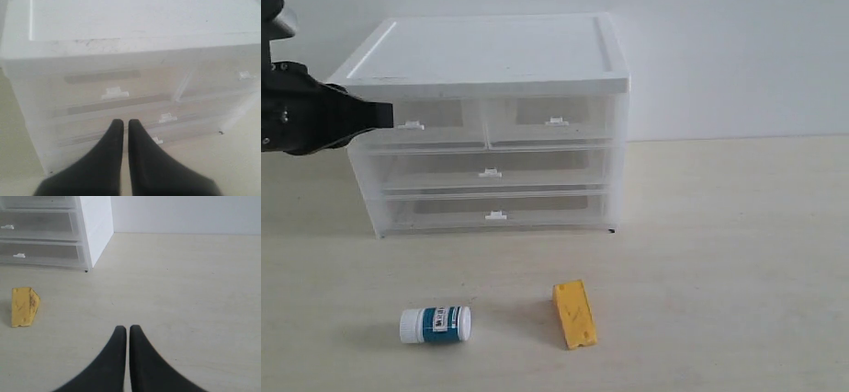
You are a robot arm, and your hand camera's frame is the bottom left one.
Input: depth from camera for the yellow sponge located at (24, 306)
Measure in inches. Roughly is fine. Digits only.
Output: 14
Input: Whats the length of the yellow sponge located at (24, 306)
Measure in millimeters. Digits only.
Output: 72
